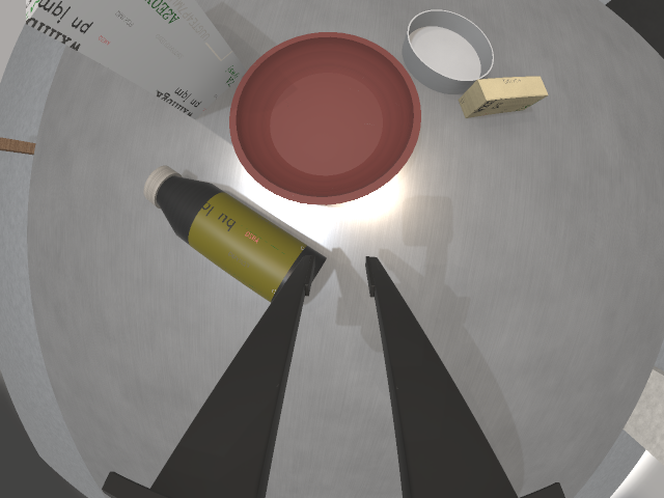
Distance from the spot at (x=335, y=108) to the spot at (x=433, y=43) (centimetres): 10.5cm
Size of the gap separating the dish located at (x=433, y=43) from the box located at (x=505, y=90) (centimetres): 0.5cm
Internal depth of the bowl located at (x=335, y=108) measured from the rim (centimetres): 2.4cm
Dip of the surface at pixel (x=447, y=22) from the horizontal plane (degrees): 89°
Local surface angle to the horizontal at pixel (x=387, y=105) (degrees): 43°
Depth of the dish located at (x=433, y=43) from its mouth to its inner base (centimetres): 2.2cm
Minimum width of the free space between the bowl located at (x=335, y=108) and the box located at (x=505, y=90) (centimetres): 4.4cm
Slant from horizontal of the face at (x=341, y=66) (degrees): 42°
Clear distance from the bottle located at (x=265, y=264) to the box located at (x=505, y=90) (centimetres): 14.9cm
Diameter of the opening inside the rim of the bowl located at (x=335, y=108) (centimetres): 11.4cm
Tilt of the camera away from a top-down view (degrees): 7°
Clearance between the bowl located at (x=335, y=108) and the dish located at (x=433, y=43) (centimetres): 1.9cm
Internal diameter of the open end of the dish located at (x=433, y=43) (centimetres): 6.7cm
